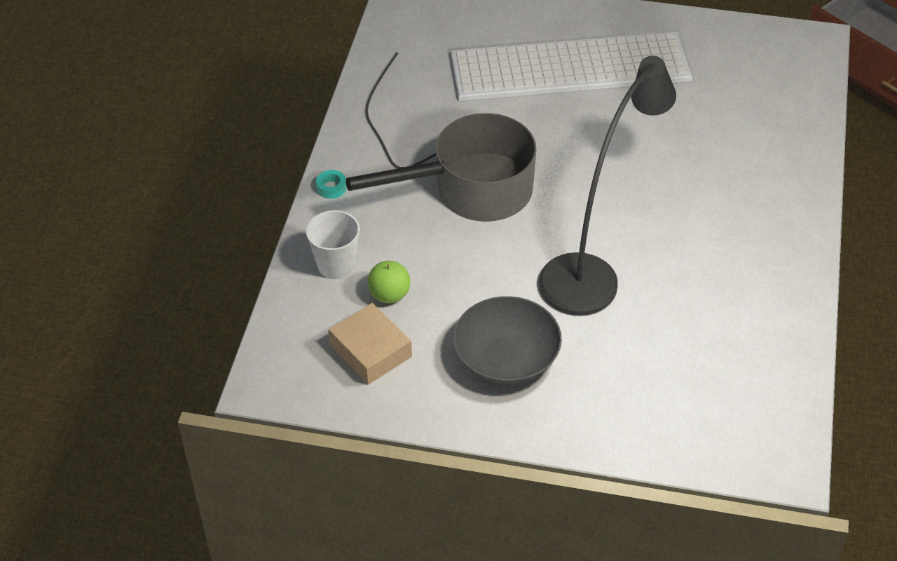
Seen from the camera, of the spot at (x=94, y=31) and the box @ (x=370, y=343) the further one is the spot at (x=94, y=31).
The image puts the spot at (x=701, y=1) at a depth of 4.40 m.
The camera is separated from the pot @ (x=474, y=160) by 2.66 m.
